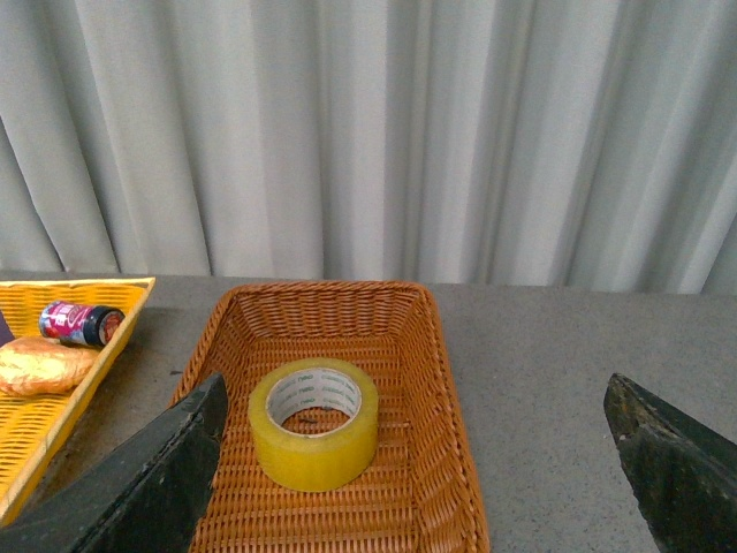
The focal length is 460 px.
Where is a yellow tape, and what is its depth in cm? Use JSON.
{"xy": [301, 461], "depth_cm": 35.0}
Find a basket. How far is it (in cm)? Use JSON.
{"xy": [416, 501], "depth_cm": 37.0}
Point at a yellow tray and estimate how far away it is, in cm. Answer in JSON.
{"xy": [37, 423], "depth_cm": 44.1}
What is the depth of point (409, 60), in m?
0.56
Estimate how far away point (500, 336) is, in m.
0.58
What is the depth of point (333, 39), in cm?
54.5
